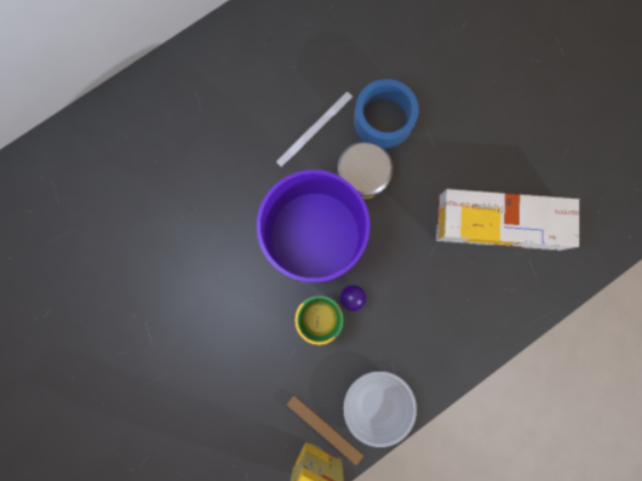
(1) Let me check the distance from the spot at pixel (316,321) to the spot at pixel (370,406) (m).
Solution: ~0.15 metres
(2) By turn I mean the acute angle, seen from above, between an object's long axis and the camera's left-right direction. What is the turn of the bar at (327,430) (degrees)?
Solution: ~40°
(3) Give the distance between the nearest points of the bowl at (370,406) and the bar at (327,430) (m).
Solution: ~0.02 metres
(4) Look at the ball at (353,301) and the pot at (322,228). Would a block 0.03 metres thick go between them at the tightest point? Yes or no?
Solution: No
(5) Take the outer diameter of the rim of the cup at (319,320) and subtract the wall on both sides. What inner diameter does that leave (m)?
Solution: ~0.06 metres
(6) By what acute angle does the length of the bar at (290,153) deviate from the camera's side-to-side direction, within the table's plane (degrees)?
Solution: ~46°
